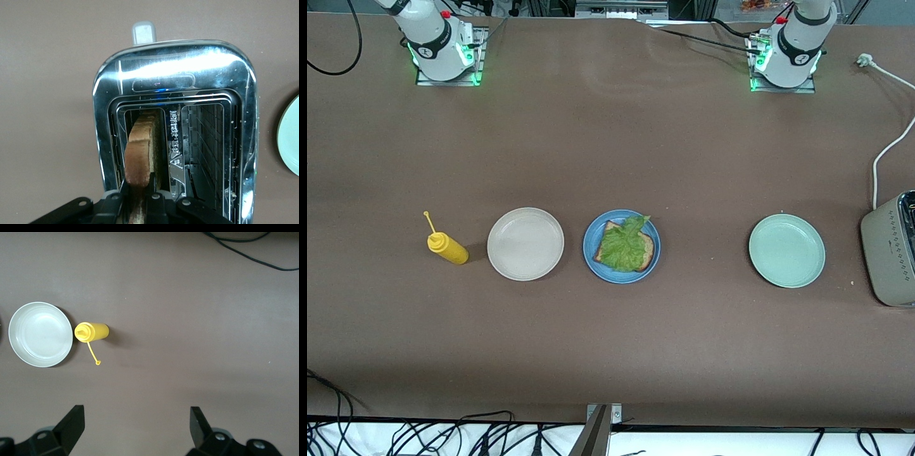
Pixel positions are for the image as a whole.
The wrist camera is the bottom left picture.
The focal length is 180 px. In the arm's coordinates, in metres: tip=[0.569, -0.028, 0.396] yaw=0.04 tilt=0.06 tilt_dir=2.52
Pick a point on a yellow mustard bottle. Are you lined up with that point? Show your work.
Yellow mustard bottle: at (92, 332)
Where the gripper would land: (151, 353)
Error right in the image ≈ -0.141 m
Error up in the image ≈ 0.068 m
Image right, in the arm's axes = (cos(yaw), sin(yaw)) = (cos(0.04), sin(0.04)) = (0.999, 0.040)
Image up, in the arm's axes = (-sin(yaw), cos(yaw)) = (-0.040, 0.999)
Move = error right × image right + error up × image up = -0.141 × (0.999, 0.040) + 0.068 × (-0.040, 0.999) = (-0.144, 0.062) m
New position = tip + move = (0.569, -0.028) + (-0.144, 0.062) = (0.425, 0.034) m
Distance to move = √((-0.144)² + 0.062²) = 0.157 m
Lined up (within 0.02 m)? 0.157 ≥ 0.02, so no
